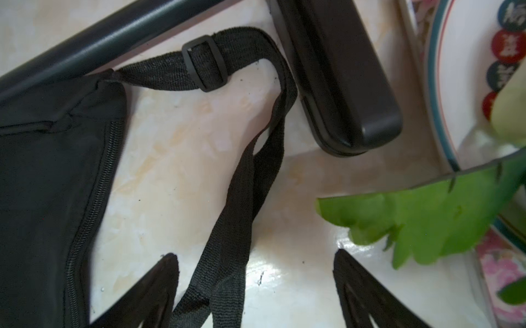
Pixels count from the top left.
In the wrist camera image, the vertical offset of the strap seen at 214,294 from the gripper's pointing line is 0.05 m down.
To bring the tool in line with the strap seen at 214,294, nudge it left.
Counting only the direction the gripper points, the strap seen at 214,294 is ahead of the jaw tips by 0.01 m.
